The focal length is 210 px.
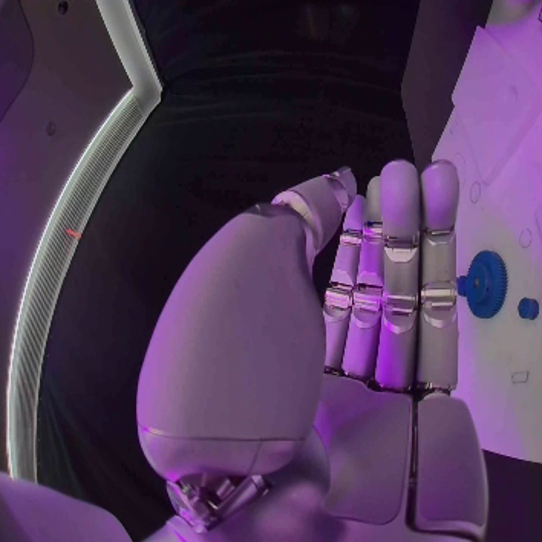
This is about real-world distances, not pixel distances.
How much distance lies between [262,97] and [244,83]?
17.7cm

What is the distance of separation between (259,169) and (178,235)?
0.430m

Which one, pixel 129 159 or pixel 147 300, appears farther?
pixel 129 159

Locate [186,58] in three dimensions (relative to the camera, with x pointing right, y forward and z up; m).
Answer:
(-0.643, 1.099, 1.154)

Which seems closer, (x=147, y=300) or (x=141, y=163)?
(x=147, y=300)

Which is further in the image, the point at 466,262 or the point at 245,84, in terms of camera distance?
the point at 245,84

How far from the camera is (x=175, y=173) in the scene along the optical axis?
998 millimetres

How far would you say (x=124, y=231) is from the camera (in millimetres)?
970

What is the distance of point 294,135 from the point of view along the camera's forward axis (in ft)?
2.850

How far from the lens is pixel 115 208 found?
103.9cm

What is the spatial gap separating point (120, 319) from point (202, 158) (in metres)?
0.743

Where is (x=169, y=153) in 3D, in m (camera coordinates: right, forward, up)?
(-0.604, 1.061, 0.524)

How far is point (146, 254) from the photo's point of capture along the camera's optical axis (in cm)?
89.9

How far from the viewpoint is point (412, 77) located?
1.274 ft

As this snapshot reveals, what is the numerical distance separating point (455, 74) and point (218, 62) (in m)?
1.368

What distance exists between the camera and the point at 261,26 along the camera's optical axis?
819 millimetres

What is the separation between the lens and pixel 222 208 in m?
0.861

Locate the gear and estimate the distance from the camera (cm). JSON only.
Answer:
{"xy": [486, 285], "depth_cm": 13.4}
